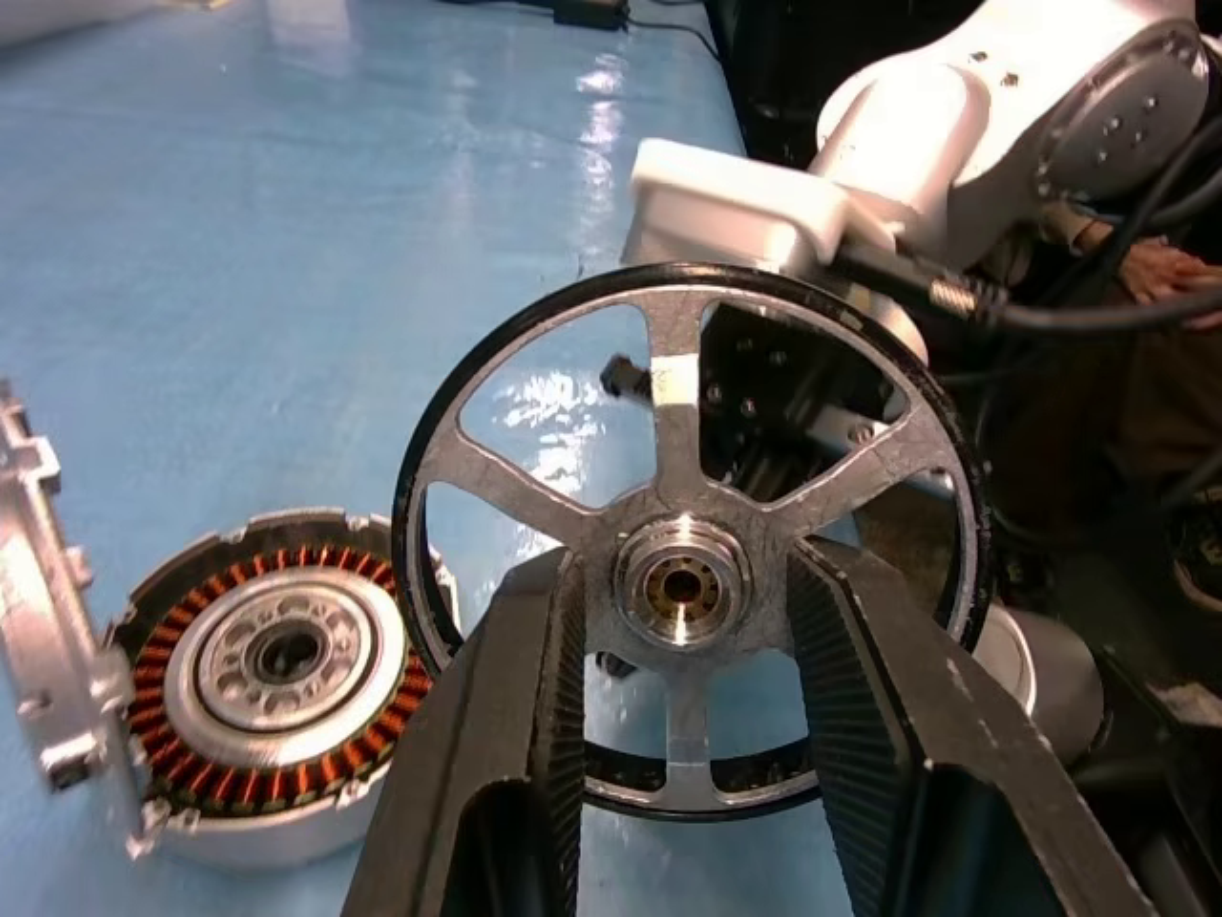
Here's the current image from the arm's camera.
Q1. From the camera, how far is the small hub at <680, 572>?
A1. 10.1cm

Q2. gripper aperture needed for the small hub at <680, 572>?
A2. 1.7cm

